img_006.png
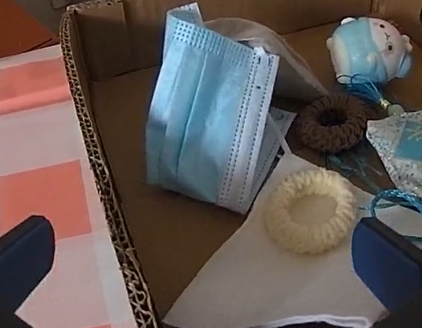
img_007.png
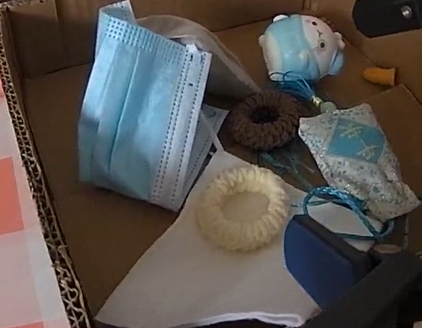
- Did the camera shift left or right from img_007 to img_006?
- left
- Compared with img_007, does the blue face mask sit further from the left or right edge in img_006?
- left
